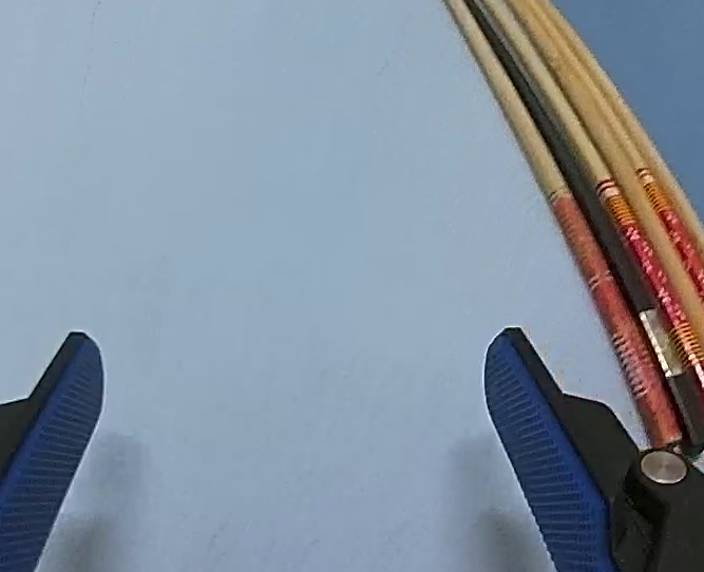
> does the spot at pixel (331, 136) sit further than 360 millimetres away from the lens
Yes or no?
no
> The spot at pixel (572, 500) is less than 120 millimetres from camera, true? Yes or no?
yes
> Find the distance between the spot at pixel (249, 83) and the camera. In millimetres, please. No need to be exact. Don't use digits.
two hundred nine millimetres
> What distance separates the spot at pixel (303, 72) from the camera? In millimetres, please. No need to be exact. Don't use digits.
two hundred fourteen millimetres
